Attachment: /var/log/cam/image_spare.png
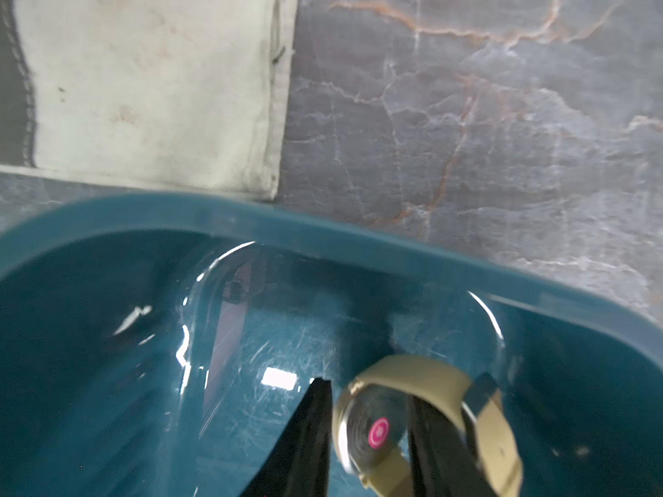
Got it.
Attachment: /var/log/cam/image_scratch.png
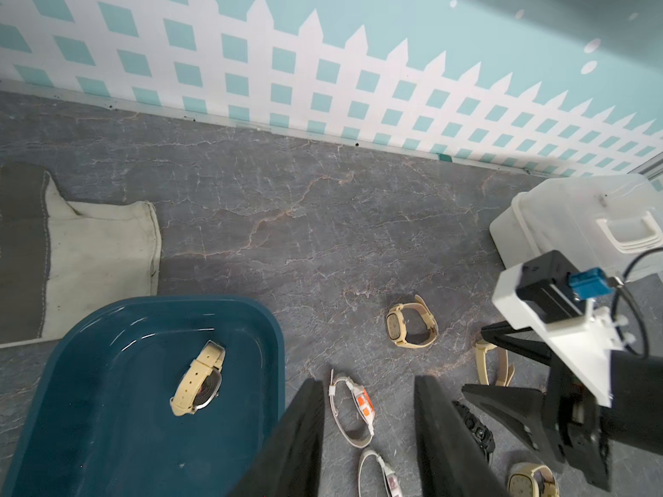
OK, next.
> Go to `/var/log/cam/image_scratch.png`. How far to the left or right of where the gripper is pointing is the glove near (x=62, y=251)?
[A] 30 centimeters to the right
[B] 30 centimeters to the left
[B] 30 centimeters to the left
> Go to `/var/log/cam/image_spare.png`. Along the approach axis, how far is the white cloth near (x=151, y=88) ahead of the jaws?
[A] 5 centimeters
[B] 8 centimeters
[A] 5 centimeters
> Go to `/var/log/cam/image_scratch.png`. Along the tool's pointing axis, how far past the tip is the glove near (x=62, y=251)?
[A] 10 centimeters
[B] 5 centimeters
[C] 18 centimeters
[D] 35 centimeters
[C] 18 centimeters
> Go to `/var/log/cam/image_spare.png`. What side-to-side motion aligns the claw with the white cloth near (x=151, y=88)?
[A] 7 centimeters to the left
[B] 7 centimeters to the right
[A] 7 centimeters to the left
